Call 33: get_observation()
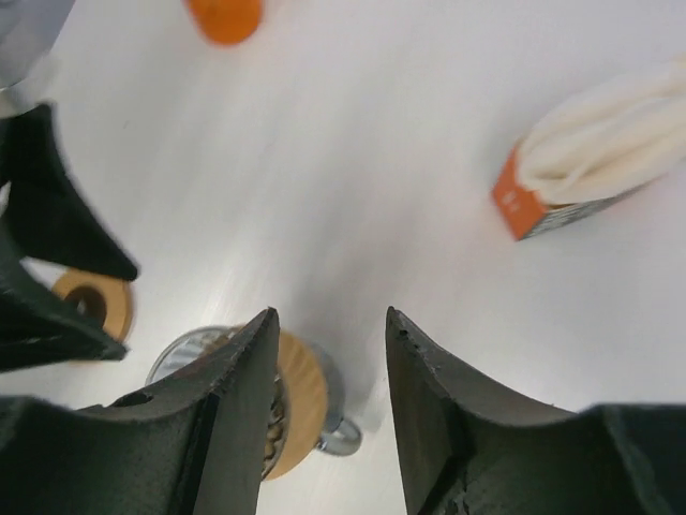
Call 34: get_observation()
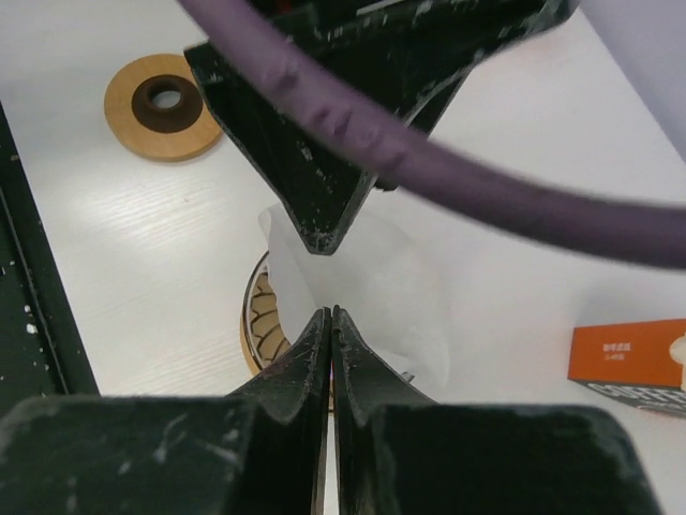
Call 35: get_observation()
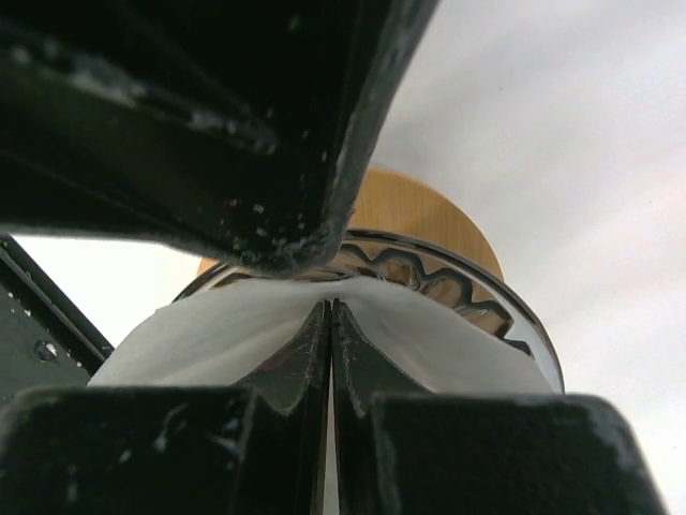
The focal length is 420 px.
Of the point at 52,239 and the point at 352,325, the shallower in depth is the point at 352,325.
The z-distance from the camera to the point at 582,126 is 9.1 inches.
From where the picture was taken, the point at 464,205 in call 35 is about 9.8 inches away.
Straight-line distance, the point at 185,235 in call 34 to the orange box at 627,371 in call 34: 16.1 inches.
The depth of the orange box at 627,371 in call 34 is 13.7 inches.
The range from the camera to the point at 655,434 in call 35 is 11.8 inches.
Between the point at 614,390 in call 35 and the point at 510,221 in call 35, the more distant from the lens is the point at 614,390 in call 35.
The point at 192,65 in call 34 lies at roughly 4.8 inches from the camera.
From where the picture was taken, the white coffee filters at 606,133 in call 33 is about 10.6 inches away.
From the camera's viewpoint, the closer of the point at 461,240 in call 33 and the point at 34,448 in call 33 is the point at 34,448 in call 33.
